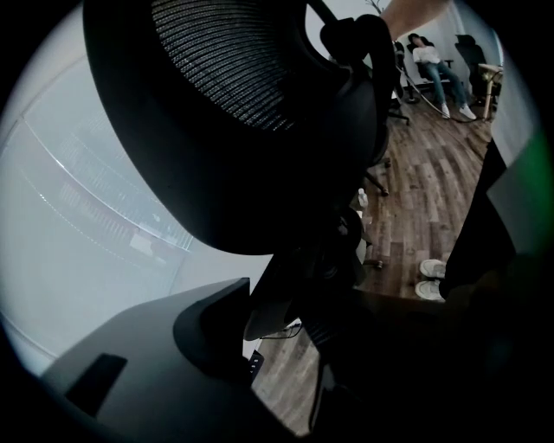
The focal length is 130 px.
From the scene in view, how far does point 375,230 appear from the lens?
2.984 feet

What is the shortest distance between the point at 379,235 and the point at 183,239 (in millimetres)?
1335

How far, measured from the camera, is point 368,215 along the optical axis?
100.5 centimetres

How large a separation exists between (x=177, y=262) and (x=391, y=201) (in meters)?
1.609

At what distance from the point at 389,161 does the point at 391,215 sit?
0.605m

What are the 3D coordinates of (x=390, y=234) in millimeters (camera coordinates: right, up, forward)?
(883, -119, 814)

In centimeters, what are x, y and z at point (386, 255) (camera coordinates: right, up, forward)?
(81.1, -26.7, 77.5)

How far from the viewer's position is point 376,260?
812 millimetres

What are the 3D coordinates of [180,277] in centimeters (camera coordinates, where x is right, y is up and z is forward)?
(-52.0, -31.5, 58.2)

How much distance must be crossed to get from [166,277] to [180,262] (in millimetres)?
111

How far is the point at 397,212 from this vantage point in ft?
2.761

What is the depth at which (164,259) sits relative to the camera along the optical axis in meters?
0.535

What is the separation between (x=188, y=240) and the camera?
2.055 feet

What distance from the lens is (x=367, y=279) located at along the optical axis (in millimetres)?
790

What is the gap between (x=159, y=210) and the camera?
0.523m

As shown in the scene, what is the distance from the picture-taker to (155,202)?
1.662 feet

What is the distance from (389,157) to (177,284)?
2.106 m
